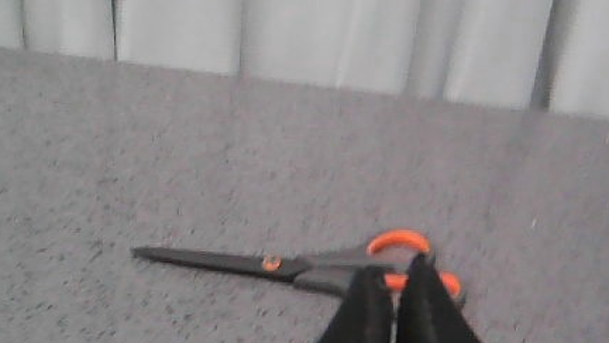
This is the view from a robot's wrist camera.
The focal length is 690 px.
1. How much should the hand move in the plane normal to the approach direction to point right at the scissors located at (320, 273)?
The gripper should go 4.3 centimeters left and 16.3 centimeters down.
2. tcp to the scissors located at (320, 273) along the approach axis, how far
26.5 centimeters from the fingertips.
